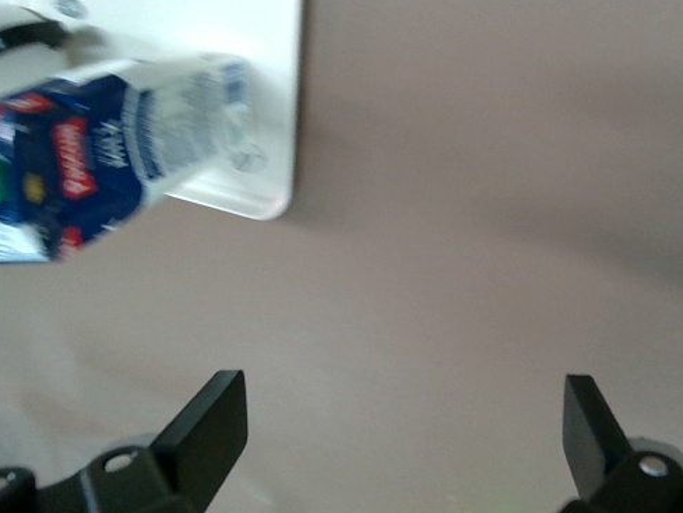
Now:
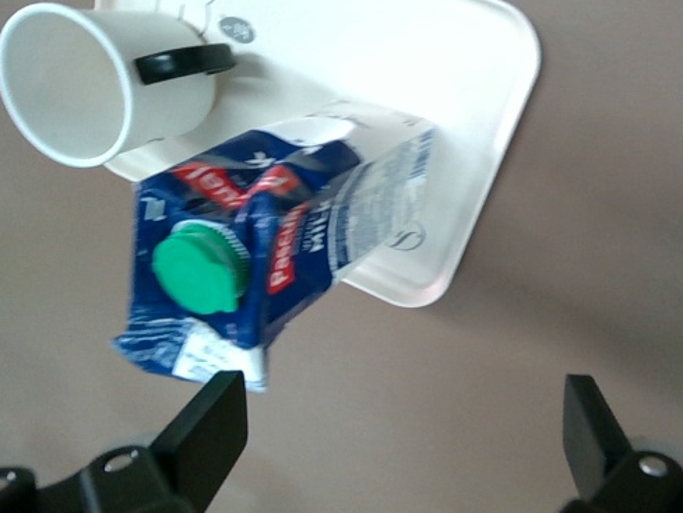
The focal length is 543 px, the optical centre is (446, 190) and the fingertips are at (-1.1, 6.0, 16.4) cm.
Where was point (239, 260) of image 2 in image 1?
out of view
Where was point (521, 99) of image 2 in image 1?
[297, 23]
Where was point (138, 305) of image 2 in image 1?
out of view
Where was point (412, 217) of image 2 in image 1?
[243, 139]
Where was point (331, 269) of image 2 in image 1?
[140, 179]
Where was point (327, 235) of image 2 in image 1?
[128, 153]
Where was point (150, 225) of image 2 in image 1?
out of view
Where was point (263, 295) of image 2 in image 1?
[30, 188]
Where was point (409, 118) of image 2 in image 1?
[213, 54]
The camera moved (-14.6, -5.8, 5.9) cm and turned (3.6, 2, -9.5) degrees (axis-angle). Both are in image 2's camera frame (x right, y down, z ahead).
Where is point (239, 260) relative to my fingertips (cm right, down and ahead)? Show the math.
Same point in image 1: out of view, so can't triangulate
Depth by eye: about 19.0 cm
Right of the camera = (x - centre x) * depth / focal length = (239 - 446) * 19.0 / 543 = -7.2 cm
Down from the camera = (y - centre y) * depth / focal length = (260 - 190) * 19.0 / 543 = 2.4 cm
From the fingertips = (right, down, depth) - fingertips = (-7.2, 2.4, 19.0) - (-1.1, 6.0, 16.4) = (-6.1, -3.6, 2.6) cm
Would closing now pinch that exact spot? no
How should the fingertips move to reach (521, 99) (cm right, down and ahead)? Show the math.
Same point in image 1: (297, 23)
Lens distortion: small
Without the rotation = (297, 23) rotated by (-3.6, -2, 9.5) degrees = (306, 35)
Disparity in x = 306 - 521 = -215 px
Pixels from centre = 306 - 446 = -140 px
Depth = (focal length * move right - pixels from centre * move ahead) / disparity = (543 * (-14.6) - (-140) * 5.9) / (-215) = (-7927.8 - (-826)) / (-215) = -7101.8 / (-215) = 33.0 cm
Right of the camera = (x - centre x) * depth / focal length = (521 - 446) * 33.0 / 543 = 4.6 cm
Down from the camera = (y - centre y) * depth / focal length = (99 - 190) * 33.0 / 543 = -5.5 cm
From the fingertips = (right, down, depth) - fingertips = (4.6, -5.5, 33.0) - (-1.1, 6.0, 16.4) = (5.7, -11.5, 16.6) cm
Would closing now pinch that exact spot? no
